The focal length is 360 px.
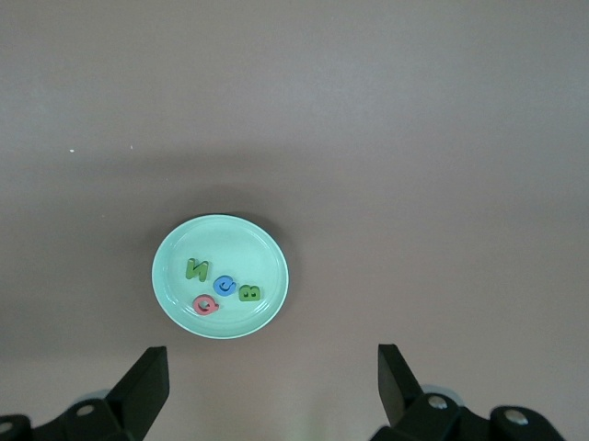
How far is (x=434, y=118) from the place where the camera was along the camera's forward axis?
19.71 inches

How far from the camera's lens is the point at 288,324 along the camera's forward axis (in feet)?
1.889

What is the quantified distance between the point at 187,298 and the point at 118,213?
162mm

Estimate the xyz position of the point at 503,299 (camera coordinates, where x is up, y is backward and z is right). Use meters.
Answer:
(-0.127, -0.582, 0.342)

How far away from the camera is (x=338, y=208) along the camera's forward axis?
0.529m

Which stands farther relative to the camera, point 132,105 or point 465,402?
point 465,402

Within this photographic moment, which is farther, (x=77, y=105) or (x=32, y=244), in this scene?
(x=32, y=244)

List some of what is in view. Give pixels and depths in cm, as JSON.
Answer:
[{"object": "light green plate", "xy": [219, 277], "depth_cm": 54.3}]

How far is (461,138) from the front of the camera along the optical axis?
510 millimetres

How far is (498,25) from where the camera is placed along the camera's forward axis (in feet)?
1.549

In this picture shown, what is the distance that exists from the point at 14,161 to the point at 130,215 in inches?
6.66

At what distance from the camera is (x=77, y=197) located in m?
0.506

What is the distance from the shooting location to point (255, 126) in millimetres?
492

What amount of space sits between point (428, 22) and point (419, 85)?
0.080m

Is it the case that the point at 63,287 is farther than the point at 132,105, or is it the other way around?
the point at 63,287

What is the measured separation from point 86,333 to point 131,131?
33.1cm

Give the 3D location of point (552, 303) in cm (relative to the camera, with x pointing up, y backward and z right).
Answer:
(-13.7, -58.9, 42.8)

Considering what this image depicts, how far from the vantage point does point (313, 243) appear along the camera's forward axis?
1.775 feet
